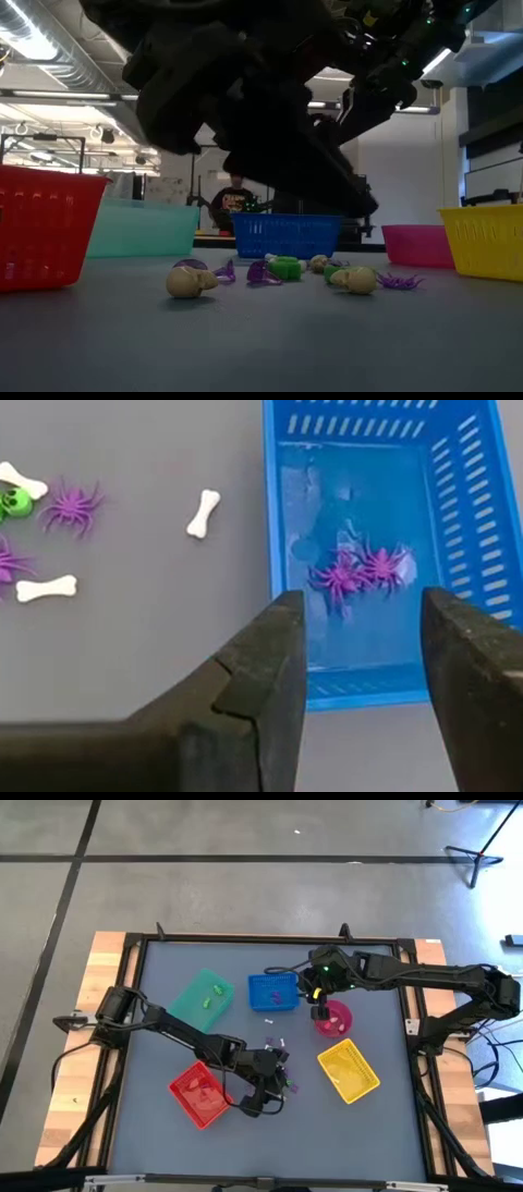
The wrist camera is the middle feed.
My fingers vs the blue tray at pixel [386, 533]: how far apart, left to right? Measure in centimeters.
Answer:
Right: 2.9 centimeters.
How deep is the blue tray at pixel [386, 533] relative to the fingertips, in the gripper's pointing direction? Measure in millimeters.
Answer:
About 167 millimeters.
